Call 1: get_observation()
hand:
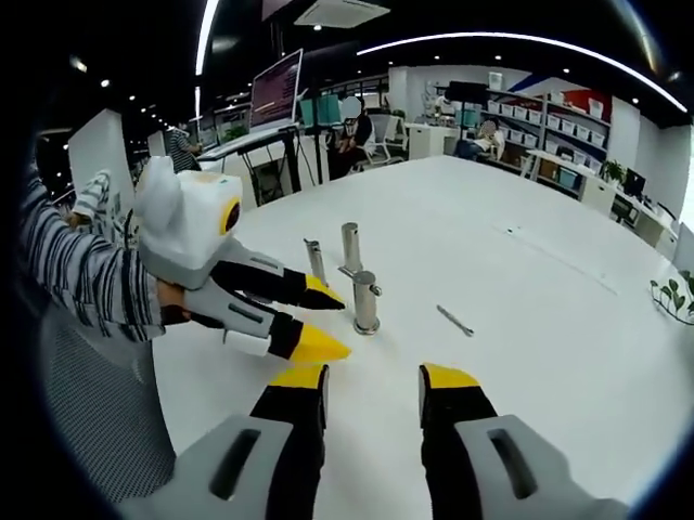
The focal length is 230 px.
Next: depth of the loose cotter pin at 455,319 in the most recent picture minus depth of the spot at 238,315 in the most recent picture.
9.3 cm.
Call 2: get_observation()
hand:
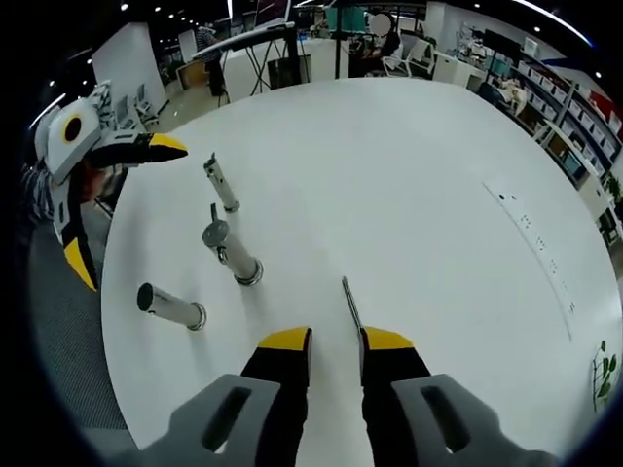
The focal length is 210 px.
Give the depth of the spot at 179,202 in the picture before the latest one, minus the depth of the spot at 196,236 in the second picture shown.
-9.0 cm.
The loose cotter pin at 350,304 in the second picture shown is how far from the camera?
15.3 cm.
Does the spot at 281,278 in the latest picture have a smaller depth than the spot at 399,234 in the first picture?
Yes.
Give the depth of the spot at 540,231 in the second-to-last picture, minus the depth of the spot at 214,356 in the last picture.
24.3 cm.
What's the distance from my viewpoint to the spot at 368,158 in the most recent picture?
24.2 cm.
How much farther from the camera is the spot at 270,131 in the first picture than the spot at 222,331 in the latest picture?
36.1 cm.
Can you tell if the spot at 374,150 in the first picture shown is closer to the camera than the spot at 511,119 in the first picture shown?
Yes.
